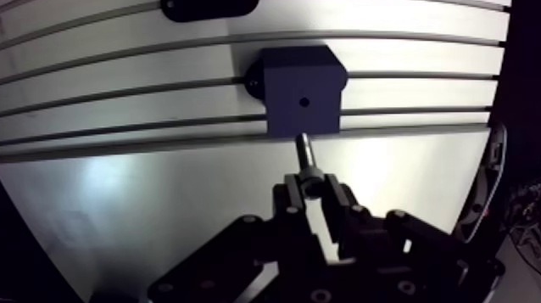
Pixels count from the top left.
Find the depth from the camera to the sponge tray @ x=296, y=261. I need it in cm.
not in the image

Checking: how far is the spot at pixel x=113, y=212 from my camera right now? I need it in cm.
46.5 centimetres

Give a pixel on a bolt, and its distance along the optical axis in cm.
x=304, y=154, 19.0 centimetres

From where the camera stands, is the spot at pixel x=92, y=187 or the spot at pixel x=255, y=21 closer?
the spot at pixel x=255, y=21

